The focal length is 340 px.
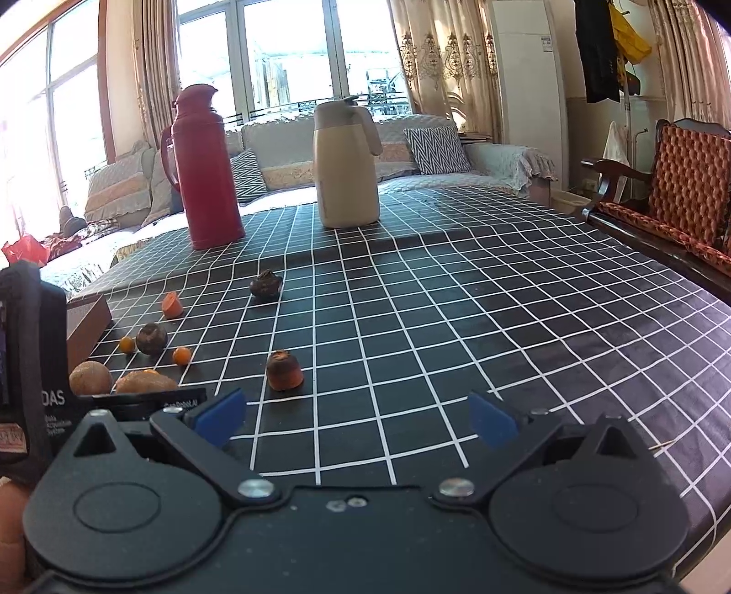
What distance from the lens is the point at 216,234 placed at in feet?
2.187

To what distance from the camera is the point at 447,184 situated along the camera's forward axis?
4.902ft

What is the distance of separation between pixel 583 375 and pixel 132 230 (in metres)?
2.243

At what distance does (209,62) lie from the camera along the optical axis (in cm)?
183.4

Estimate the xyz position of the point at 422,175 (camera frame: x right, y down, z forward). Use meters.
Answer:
(0.348, -0.789, 1.819)

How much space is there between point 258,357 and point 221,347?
5.4 cm

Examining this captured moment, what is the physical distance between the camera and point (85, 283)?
1183 millimetres

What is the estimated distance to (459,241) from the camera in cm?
53.3

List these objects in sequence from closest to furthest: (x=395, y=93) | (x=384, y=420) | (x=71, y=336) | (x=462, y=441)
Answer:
(x=462, y=441), (x=384, y=420), (x=71, y=336), (x=395, y=93)

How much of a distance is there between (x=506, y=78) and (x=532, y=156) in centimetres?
71.0

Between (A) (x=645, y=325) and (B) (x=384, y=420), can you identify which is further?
(A) (x=645, y=325)

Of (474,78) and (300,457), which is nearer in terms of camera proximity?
(300,457)

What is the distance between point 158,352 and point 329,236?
14.74 inches

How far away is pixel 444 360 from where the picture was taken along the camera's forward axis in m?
0.280

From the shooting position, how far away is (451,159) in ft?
6.244

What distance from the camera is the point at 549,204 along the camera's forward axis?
1.609 metres

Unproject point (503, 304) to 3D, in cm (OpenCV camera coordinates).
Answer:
(15.3, -0.9, 34.5)

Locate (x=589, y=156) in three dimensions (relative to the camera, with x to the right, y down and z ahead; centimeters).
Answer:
(151.3, -103.8, 170.9)

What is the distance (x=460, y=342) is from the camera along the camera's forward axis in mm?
300

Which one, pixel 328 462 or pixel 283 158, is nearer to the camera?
pixel 328 462

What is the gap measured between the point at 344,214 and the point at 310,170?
1386 millimetres

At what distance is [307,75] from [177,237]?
194.8 centimetres

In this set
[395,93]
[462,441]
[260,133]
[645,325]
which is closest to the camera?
[462,441]
